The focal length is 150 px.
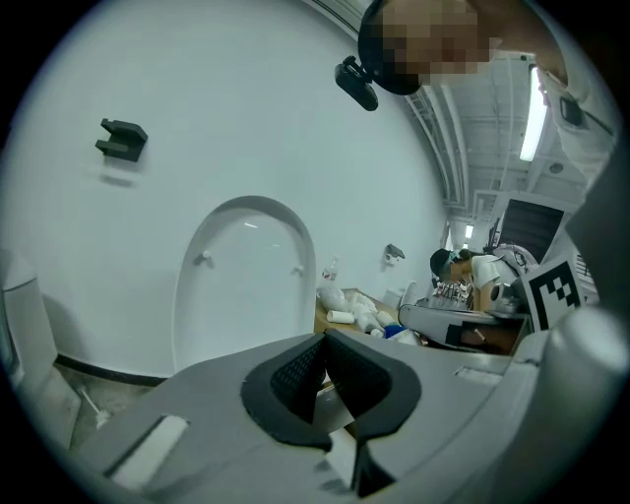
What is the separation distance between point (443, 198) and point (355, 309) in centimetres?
320.7

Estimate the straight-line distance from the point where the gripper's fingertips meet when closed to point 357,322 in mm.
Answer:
464

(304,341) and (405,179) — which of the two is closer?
(304,341)

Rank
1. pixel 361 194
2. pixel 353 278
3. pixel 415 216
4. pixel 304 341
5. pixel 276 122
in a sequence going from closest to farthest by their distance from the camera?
pixel 304 341 → pixel 276 122 → pixel 361 194 → pixel 353 278 → pixel 415 216

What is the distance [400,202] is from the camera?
3.957ft

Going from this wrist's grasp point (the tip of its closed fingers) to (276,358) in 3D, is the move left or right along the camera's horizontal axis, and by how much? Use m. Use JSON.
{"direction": "left", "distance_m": 0.030}

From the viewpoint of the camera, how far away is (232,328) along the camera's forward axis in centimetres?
31.6

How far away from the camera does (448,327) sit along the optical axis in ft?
0.309

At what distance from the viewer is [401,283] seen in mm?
1594

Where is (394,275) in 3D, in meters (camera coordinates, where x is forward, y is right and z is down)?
(1.414, 0.785, 0.240)

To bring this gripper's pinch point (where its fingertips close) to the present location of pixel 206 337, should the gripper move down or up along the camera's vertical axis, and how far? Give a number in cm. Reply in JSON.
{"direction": "down", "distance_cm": 14.5}

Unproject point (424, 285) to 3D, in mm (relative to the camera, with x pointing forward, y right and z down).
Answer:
(2523, 2114, 676)

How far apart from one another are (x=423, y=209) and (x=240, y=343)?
221.1 cm

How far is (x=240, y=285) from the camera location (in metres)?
0.332

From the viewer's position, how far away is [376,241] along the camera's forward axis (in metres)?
1.079

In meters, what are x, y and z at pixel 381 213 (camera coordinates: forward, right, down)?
(1.046, 0.480, -0.291)

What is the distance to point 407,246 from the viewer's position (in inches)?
58.60

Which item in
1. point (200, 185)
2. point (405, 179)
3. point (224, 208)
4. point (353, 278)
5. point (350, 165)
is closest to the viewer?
point (224, 208)

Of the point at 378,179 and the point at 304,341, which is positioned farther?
the point at 378,179

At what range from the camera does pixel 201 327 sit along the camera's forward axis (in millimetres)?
263

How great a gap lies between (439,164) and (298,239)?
8.297ft

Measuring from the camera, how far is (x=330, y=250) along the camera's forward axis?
81.2 cm

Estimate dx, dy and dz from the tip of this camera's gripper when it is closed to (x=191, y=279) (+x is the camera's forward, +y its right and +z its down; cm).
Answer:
(14.0, -26.8, 0.3)

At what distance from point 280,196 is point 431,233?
2550 mm

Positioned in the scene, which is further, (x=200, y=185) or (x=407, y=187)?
(x=407, y=187)

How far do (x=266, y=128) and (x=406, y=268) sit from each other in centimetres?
181.4

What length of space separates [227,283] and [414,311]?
355 mm
